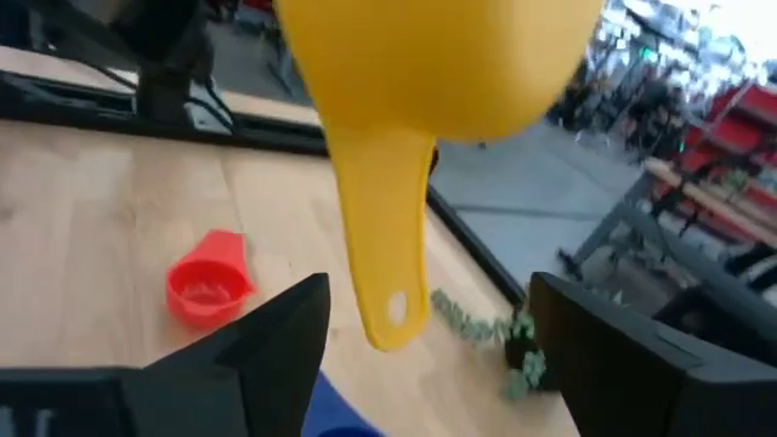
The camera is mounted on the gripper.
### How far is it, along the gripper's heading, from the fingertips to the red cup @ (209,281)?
0.18 metres from the fingertips.

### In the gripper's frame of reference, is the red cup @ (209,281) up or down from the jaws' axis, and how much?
Move 0.10 metres down.

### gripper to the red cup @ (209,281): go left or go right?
I'd say left.

